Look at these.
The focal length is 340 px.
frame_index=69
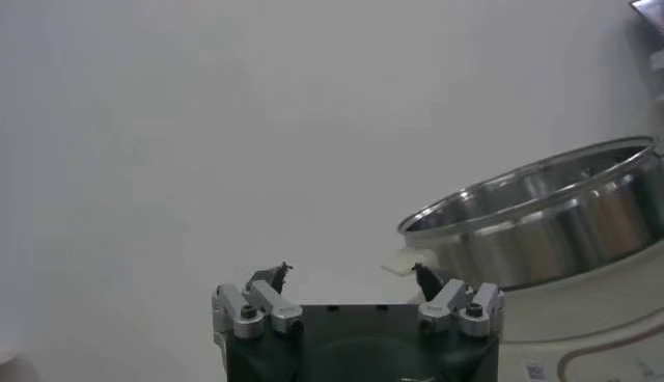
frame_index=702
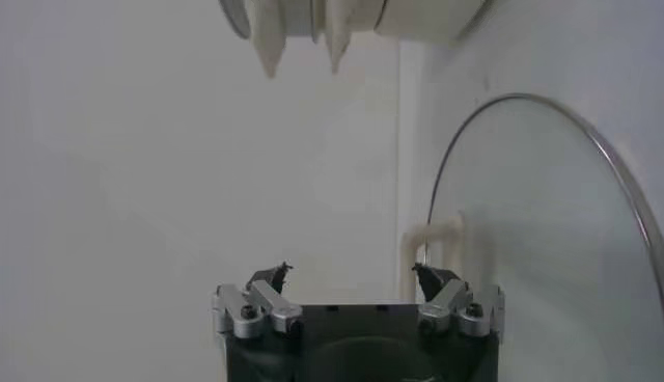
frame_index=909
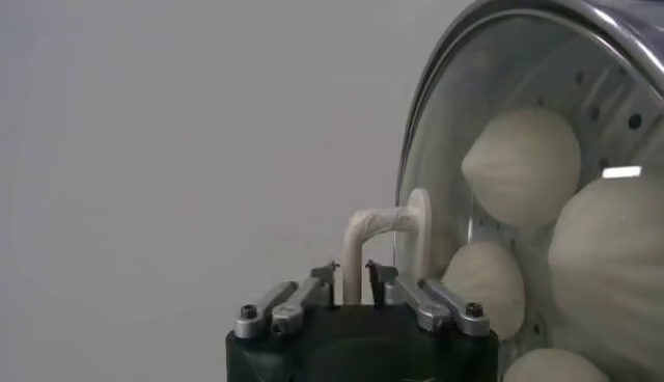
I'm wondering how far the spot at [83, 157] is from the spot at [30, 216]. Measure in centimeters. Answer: 10.2
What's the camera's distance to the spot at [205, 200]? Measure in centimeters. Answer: 47.0
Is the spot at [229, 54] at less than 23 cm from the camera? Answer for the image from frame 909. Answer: no
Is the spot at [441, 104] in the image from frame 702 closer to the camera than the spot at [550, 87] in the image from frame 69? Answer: yes
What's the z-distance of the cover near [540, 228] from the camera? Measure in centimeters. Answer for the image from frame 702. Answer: 21.3
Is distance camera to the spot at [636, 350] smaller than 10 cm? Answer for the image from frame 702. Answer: no
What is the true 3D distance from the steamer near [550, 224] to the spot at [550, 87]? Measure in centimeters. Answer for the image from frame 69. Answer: 64.8
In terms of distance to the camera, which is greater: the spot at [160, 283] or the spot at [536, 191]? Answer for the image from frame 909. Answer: spot at [160, 283]
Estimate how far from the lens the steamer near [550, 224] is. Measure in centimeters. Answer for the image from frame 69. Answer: 28.6
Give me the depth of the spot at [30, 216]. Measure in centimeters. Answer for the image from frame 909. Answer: 44.6
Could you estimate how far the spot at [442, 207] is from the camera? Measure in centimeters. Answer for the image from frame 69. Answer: 53.2
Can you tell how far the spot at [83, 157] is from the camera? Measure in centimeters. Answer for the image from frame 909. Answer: 45.3
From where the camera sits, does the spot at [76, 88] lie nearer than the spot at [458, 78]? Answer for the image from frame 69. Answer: yes
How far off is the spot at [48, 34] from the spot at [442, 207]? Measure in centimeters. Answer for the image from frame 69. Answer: 76.5
